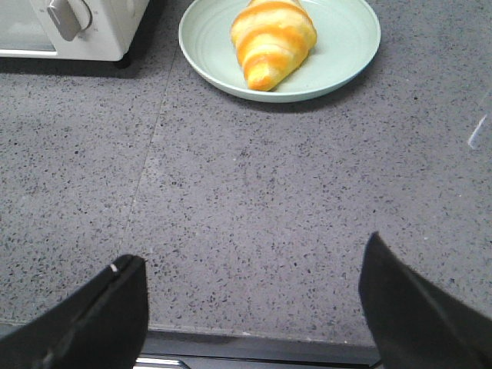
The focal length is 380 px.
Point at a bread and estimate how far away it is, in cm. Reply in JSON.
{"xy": [271, 39], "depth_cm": 34.1}
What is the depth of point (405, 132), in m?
0.328
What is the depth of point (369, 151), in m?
0.318
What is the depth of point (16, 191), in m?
0.308
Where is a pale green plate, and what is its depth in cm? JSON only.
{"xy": [349, 38], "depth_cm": 39.1}
